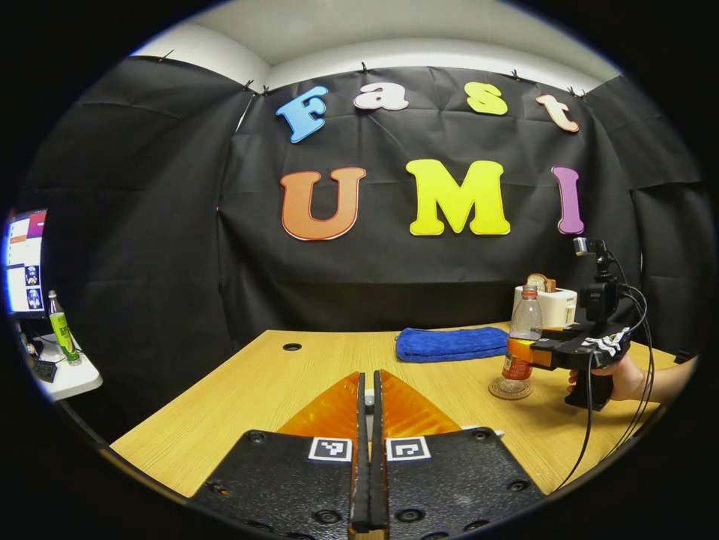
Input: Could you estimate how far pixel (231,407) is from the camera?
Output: The camera is 281 millimetres from pixel (231,407).
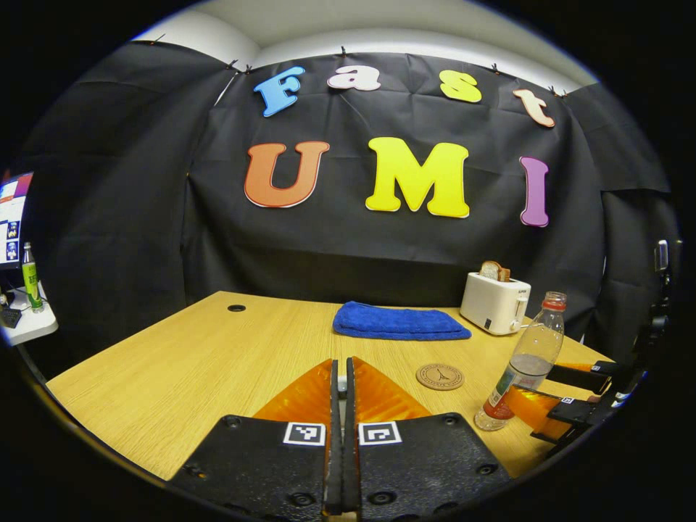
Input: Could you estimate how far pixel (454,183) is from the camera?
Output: The camera is 618 millimetres from pixel (454,183).
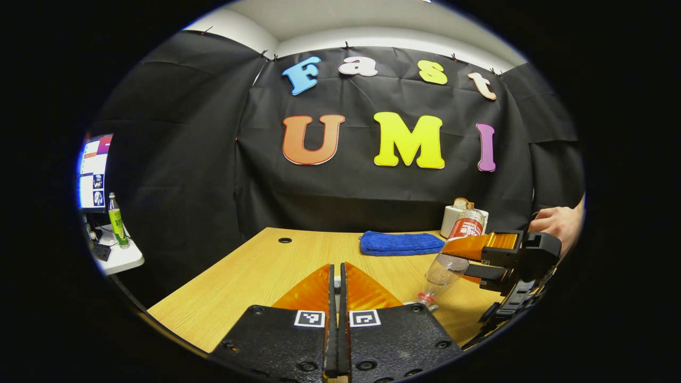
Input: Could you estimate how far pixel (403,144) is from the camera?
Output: The camera is 657 millimetres from pixel (403,144).
